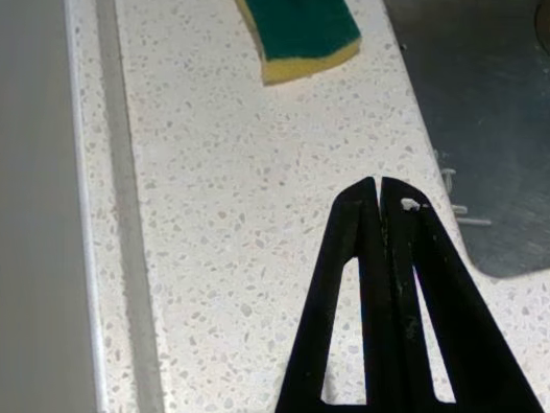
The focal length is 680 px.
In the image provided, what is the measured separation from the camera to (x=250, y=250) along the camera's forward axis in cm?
33.6

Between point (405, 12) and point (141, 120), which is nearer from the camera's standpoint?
point (141, 120)

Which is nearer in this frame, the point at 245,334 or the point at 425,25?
the point at 245,334

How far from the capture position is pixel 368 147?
1.160 feet

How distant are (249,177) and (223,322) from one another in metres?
0.077

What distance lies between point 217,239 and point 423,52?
415 millimetres

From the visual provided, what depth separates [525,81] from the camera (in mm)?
653

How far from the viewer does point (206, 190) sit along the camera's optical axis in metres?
0.351

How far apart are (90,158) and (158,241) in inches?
2.12

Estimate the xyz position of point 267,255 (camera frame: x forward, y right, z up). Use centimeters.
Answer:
(33.4, -0.2, -2.4)

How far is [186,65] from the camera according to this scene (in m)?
0.382

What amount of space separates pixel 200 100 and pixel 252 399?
161 mm

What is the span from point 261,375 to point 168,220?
0.091 metres

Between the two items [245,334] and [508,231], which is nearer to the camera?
[245,334]

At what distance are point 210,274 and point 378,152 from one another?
106mm

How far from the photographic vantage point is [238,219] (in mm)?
343

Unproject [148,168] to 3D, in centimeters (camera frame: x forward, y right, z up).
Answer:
(35.7, -6.4, 1.9)

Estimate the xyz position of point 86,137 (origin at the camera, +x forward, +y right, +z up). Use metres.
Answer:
(0.316, -0.084, 0.031)

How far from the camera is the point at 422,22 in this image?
2.254 ft

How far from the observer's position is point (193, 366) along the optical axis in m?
0.314

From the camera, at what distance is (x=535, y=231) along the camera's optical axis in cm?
59.2
